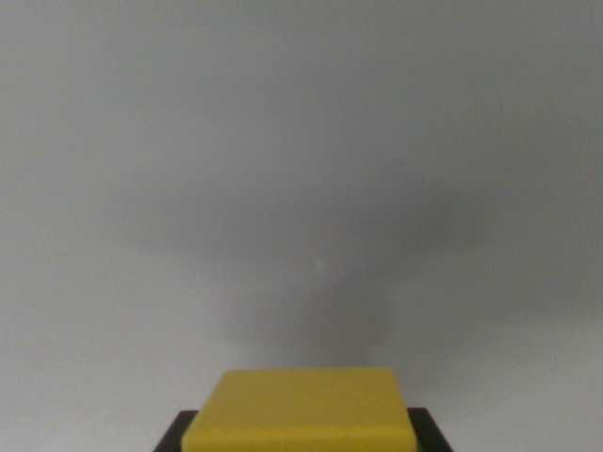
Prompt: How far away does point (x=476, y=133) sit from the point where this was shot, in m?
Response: 0.176

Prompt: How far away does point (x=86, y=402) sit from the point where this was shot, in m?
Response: 0.185

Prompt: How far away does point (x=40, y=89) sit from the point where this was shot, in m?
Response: 0.183

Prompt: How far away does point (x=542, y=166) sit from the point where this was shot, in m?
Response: 0.175

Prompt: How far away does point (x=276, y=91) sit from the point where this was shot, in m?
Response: 0.179

